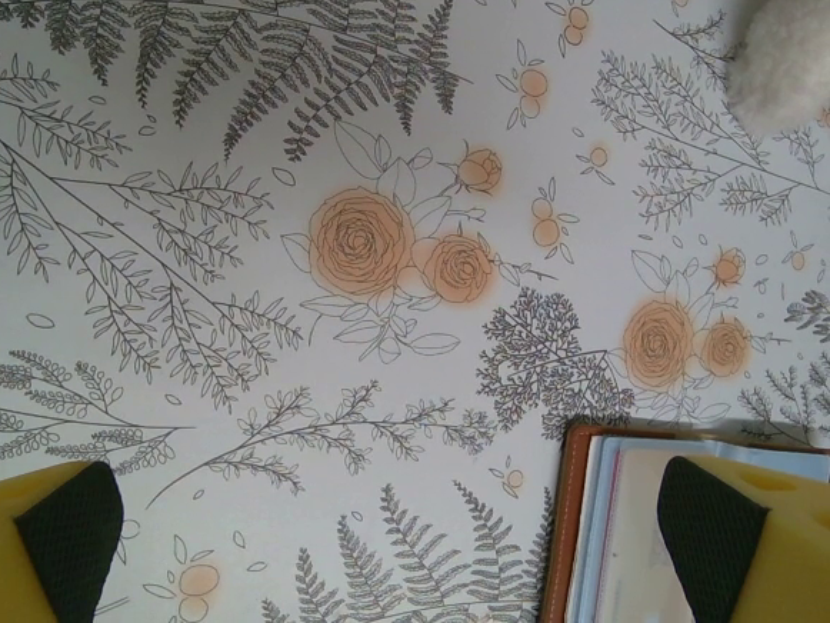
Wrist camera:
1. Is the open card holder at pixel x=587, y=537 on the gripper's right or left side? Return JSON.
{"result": "right"}
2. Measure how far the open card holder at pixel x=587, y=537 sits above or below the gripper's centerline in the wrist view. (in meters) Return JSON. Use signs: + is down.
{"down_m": 0.124}
